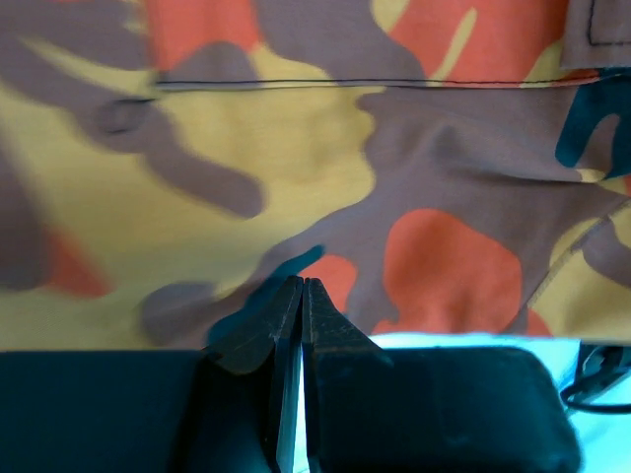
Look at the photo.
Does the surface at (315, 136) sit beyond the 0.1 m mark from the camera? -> Yes.
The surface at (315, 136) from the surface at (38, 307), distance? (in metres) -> Roughly 0.124 m.
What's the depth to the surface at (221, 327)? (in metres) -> Roughly 0.177 m.
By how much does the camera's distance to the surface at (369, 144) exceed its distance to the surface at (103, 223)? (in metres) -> Roughly 0.025 m.
